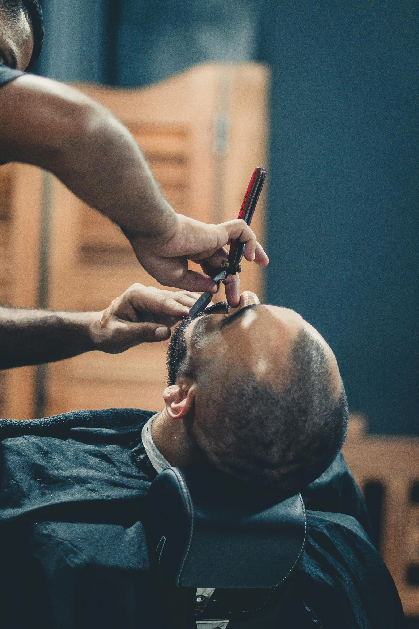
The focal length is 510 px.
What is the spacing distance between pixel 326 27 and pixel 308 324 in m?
2.51

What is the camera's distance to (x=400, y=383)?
10.00ft

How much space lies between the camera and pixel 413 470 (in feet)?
8.70

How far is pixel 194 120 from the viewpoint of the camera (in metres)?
2.71

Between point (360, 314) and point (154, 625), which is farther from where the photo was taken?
point (360, 314)

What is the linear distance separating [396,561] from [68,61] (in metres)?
3.23

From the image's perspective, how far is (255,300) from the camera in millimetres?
1265

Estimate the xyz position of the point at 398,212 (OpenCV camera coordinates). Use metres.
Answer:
(1.13, -0.61, 3.02)

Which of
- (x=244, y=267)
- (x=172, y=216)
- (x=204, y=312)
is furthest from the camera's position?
(x=244, y=267)

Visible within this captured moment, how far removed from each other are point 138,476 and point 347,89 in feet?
8.53

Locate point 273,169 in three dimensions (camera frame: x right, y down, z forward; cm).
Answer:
(38, -86, 300)

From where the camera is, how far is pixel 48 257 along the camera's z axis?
278 centimetres

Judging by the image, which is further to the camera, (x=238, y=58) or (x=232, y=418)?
(x=238, y=58)

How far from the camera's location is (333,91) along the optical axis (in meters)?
2.98

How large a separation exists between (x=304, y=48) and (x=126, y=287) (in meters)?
1.74

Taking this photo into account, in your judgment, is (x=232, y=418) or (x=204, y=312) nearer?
(x=232, y=418)

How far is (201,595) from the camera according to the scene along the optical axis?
3.56 ft

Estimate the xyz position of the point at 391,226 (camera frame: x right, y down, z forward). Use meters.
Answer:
(1.08, -0.52, 3.02)

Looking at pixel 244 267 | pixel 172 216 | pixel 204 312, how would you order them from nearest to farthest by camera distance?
pixel 172 216 < pixel 204 312 < pixel 244 267

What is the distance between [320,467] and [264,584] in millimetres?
263

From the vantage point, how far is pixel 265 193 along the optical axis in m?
2.92

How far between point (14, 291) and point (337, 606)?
2.24m

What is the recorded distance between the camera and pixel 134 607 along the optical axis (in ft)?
3.46
